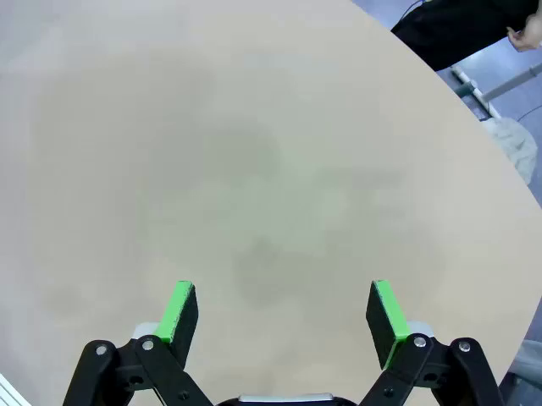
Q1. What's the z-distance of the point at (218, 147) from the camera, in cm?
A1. 26.3 centimeters

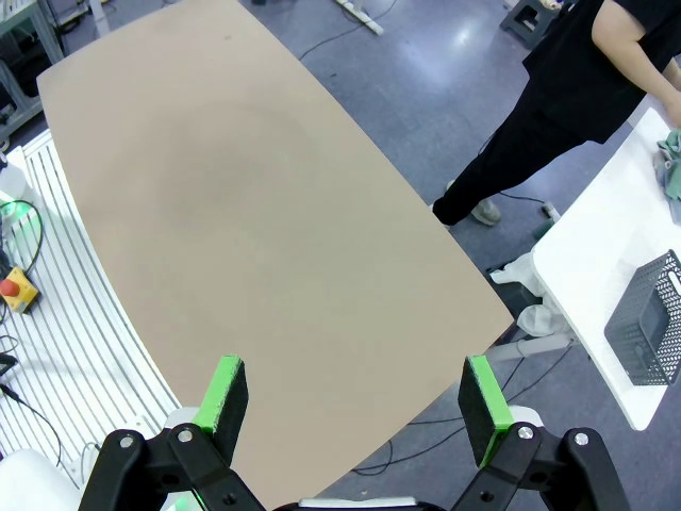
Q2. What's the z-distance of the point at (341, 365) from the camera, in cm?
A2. 64.6 centimeters

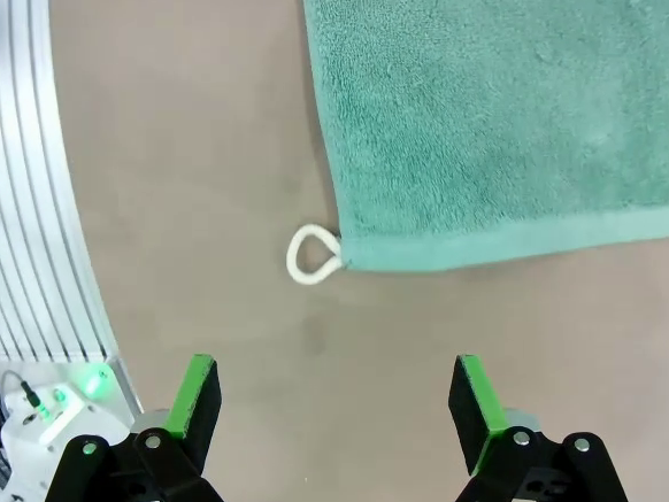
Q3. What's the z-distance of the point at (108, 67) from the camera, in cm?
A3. 18.0 centimeters

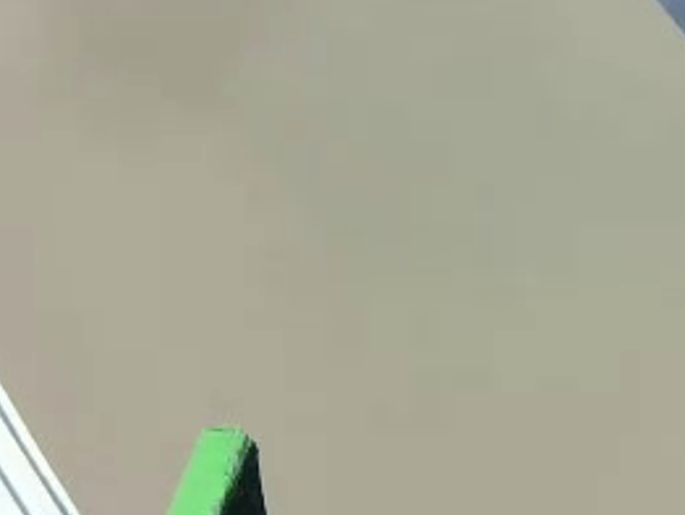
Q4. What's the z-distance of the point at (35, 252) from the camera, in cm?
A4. 67.9 centimeters

